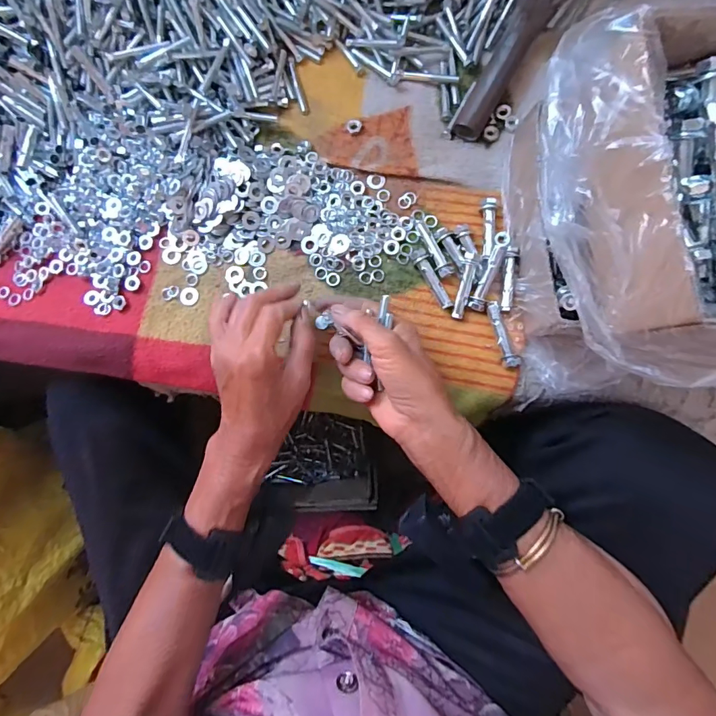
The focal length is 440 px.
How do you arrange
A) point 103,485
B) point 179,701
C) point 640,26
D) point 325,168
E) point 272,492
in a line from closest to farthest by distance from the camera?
1. point 640,26
2. point 179,701
3. point 325,168
4. point 103,485
5. point 272,492

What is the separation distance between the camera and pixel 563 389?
36.2 cm

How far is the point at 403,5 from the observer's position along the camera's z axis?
385 mm

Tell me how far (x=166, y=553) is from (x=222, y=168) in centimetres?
32.4

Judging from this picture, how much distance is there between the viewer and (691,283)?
229mm

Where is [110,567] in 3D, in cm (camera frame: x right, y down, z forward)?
(-25.6, 21.0, 44.8)

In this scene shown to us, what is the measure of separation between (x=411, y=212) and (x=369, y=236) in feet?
0.151

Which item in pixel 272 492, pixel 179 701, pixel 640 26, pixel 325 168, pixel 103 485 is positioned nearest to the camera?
pixel 640 26

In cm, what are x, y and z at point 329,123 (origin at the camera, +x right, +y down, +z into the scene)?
(-2.9, -22.6, 39.6)

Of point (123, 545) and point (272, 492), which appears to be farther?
point (272, 492)

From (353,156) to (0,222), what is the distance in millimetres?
359

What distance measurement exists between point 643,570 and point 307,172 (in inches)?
15.68

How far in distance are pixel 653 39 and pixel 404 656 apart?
453 mm

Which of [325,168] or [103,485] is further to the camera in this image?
[103,485]

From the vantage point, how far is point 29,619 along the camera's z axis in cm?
48.6

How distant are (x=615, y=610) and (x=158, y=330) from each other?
0.399m

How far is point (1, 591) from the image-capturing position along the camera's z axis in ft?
1.484

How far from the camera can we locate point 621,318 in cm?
27.1

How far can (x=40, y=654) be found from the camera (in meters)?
0.659

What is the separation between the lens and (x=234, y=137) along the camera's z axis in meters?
0.385

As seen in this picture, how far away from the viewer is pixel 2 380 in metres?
0.573

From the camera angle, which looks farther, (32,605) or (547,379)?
(32,605)

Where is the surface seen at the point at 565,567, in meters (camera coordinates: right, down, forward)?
(0.129, 0.129, 0.308)
